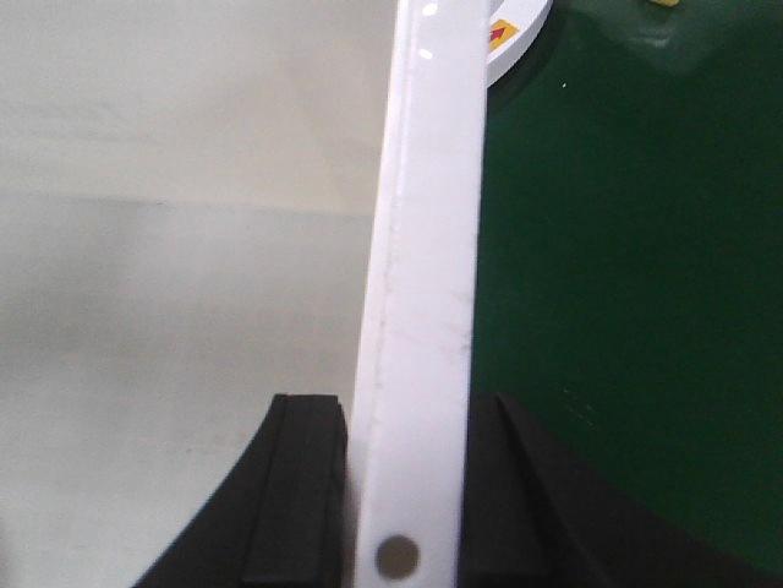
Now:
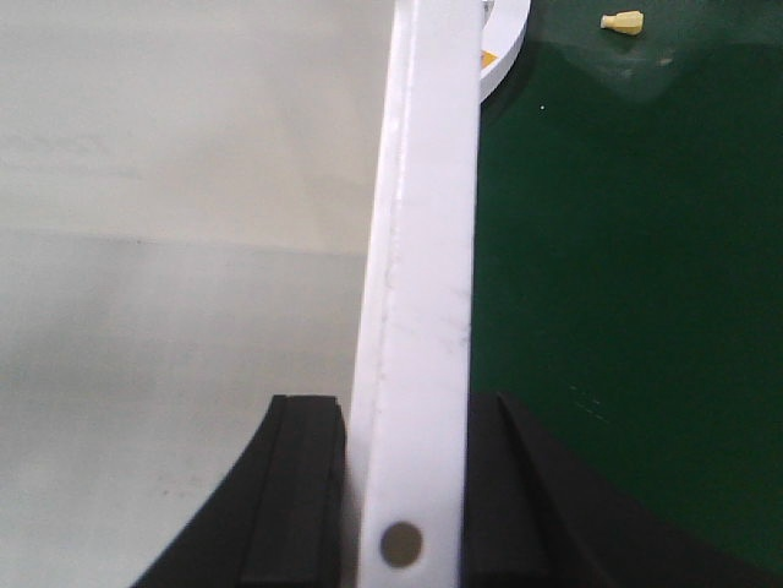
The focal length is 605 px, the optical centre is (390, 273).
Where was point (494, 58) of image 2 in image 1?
[516, 31]
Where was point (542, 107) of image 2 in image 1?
[564, 84]
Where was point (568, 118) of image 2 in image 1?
[591, 97]
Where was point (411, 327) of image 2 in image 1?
moved
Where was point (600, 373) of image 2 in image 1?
[598, 377]
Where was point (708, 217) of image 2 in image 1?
[730, 214]
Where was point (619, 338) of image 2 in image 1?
[621, 342]
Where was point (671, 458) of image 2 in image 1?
[662, 470]
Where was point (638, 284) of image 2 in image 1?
[646, 285]
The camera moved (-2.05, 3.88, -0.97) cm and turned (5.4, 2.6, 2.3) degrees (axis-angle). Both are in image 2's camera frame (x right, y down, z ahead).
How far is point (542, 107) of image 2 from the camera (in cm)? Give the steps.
Same point in image 1: (564, 84)
Lens distortion: small
Corrected for the turn = (564, 84) rotated by (-5.4, -2.6, -2.3) degrees = (524, 141)
Shift in y = 141 − 107 = 34 px
Pixels from centre = 141 − 273 = -132 px
Depth = (focal length × move down − pixels from centre × move ahead) ÷ shift = (605 × 3.88 − (-132) × (-0.97)) ÷ 34 = (2347.4 − 128.04) ÷ 34 = 2219.36 ÷ 34 = 65.3 cm
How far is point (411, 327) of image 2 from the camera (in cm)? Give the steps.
Same point in image 1: it moved, so can't triangulate
Depth by eye ≈ 10.1 cm
